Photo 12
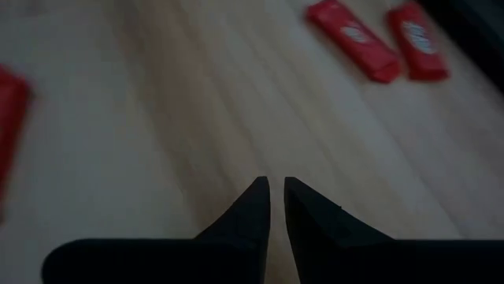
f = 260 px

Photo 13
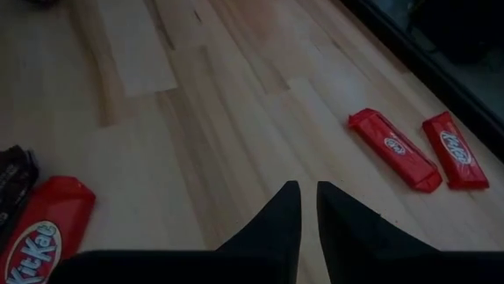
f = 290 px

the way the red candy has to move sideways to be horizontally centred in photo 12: right.
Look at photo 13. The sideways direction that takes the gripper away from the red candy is right.
